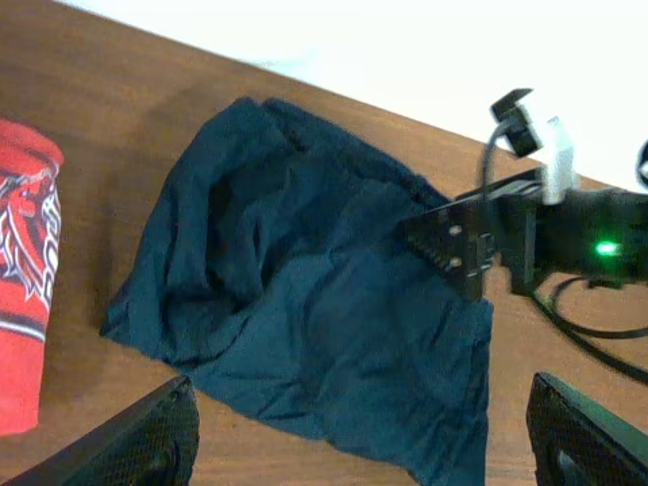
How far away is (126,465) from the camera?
0.07 m

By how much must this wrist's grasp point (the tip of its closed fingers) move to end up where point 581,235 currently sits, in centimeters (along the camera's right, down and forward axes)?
(15.0, -3.8, 15.9)

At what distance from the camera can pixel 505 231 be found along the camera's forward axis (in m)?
0.27

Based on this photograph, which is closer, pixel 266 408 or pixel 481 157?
pixel 266 408

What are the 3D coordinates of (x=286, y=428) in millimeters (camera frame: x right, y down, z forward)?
(-26, 134, 319)

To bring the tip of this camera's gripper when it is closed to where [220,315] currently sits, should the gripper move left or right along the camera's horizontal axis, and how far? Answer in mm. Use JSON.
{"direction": "left", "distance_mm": 78}

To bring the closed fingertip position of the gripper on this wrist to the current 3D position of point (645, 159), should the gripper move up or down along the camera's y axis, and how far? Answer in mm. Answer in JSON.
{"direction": "up", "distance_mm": 81}

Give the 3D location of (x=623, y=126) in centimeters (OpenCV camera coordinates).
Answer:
(38.9, -15.2, 53.2)

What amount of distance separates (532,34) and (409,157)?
18.0 cm

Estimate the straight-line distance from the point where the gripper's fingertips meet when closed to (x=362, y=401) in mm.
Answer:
234

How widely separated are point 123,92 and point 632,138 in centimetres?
61.1

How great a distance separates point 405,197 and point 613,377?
1.087 feet

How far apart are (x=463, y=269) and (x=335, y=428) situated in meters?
0.14

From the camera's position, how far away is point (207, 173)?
339mm

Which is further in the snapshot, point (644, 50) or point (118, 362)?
point (644, 50)

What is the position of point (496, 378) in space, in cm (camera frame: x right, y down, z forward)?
(17.0, 13.4, 41.7)

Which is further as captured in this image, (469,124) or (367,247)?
(469,124)

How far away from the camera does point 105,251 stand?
0.35 m

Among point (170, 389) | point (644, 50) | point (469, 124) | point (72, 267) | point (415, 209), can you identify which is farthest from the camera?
point (469, 124)

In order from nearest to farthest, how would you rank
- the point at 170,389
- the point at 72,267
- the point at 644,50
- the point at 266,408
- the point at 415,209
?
1. the point at 170,389
2. the point at 266,408
3. the point at 72,267
4. the point at 415,209
5. the point at 644,50

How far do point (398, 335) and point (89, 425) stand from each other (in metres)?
0.22

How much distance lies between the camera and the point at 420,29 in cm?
44.1

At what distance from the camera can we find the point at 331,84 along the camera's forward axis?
0.51 meters

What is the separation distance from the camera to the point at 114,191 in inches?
14.94

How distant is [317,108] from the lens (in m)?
0.50

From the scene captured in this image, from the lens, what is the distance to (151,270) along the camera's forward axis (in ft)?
1.00

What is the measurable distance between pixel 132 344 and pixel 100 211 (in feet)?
0.41
